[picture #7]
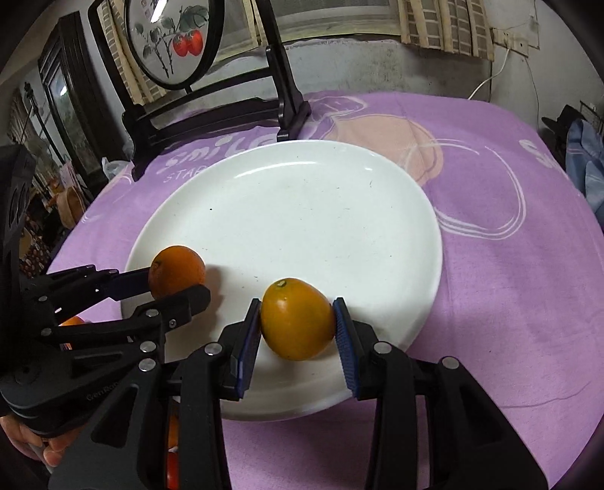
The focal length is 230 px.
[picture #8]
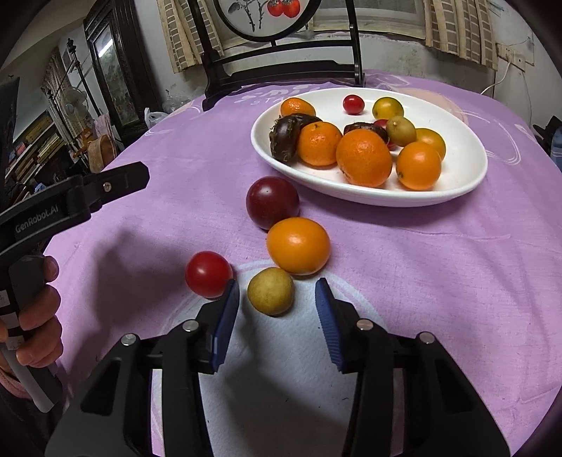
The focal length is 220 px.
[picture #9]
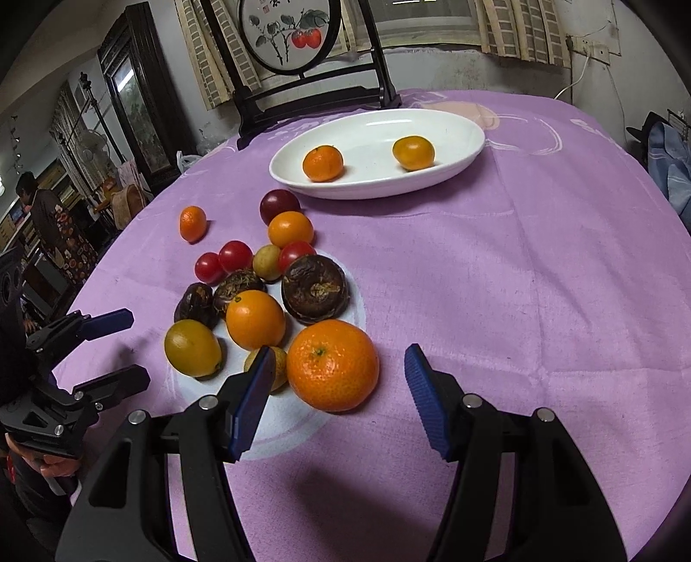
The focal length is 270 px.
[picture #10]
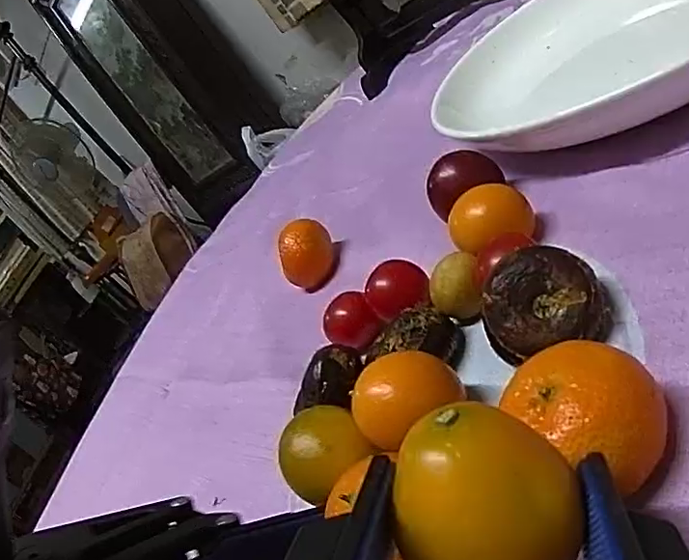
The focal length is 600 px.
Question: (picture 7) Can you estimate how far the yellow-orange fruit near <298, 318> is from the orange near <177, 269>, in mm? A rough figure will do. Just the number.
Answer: 88

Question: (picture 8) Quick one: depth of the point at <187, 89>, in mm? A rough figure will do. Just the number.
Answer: 1116

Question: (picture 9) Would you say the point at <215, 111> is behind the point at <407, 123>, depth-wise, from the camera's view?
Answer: Yes

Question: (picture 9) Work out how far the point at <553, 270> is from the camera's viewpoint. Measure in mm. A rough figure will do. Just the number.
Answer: 136

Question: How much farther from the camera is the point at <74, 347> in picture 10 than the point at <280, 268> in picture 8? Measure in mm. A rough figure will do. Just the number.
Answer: 3798

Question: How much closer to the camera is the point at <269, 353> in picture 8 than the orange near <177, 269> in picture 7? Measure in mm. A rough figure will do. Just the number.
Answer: 28

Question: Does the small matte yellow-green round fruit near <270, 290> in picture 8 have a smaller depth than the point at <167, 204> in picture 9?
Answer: Yes

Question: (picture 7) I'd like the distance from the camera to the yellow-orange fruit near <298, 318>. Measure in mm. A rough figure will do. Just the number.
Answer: 99

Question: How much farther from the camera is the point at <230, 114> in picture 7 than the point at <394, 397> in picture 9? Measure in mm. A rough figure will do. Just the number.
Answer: 208

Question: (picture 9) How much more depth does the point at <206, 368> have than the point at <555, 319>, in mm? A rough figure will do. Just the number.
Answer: 30

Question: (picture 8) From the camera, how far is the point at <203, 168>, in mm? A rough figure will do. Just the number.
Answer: 241

